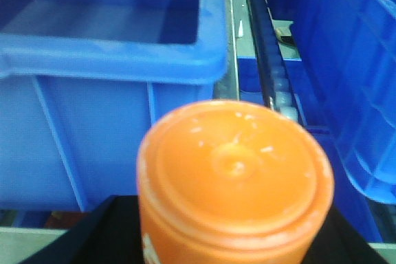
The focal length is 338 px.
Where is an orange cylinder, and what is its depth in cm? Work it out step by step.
Position in the image: (234, 168)
Opposite edges: (139, 199), (332, 199)
Size in pixels = 332 − 139 = 193 px
Real size ≈ 4.3 cm
Depth = focal length × real size ÷ size in pixels = 338 × 4.3 ÷ 193 = 7.5 cm
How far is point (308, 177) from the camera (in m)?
0.079
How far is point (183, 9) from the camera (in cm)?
62.1
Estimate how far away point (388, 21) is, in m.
0.279
